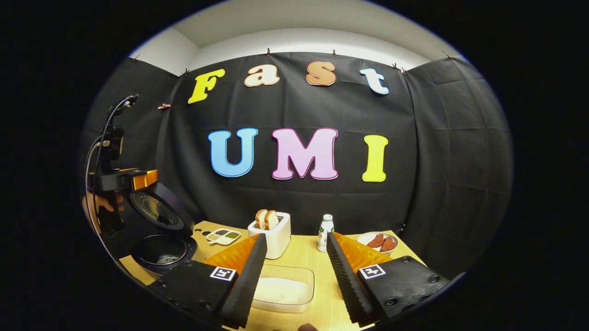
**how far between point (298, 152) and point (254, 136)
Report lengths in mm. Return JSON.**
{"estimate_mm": 269}

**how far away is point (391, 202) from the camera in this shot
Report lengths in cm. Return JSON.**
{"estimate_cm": 77.8}

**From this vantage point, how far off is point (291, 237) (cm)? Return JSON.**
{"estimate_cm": 69.2}

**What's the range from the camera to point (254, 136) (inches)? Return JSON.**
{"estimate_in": 31.5}

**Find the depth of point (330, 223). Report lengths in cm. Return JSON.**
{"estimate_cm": 54.4}

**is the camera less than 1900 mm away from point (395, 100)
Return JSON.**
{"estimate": true}

